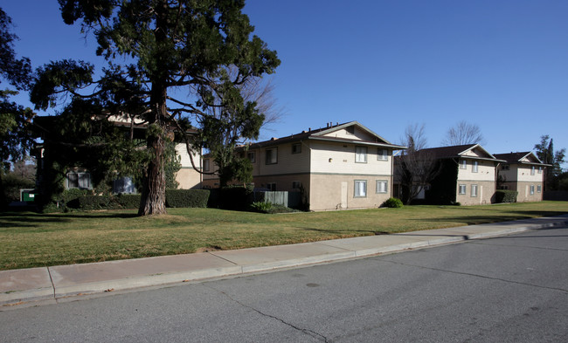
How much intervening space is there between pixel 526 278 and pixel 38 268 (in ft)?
31.5

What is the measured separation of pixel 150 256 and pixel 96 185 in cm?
1679

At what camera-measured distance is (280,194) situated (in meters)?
26.4

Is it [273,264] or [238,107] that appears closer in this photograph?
[273,264]

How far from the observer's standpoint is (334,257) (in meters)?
9.57

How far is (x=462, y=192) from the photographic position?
39.2 metres

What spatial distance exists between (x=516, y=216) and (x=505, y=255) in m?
15.7

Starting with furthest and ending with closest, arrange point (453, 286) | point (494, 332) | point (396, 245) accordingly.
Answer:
point (396, 245) > point (453, 286) > point (494, 332)

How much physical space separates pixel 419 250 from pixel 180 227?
28.4 feet

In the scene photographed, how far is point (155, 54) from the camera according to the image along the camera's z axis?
540 inches

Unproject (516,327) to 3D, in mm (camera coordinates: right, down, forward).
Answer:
(2937, 1980, 4703)

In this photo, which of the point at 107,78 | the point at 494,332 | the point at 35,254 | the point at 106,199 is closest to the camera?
the point at 494,332

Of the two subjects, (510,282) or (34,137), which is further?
(34,137)

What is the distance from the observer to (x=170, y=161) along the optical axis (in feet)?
83.8

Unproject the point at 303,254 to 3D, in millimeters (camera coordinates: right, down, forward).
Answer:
(502, 2118, 9477)

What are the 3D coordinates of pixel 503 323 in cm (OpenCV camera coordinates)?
(287, 199, 485)

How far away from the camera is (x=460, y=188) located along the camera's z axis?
38844 mm

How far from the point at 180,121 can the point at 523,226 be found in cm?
1690

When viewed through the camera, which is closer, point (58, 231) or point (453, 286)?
point (453, 286)

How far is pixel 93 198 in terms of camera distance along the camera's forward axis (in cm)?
2242

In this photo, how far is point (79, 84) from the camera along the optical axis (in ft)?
47.9

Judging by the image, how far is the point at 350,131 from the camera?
96.1ft

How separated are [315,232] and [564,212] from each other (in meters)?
23.3
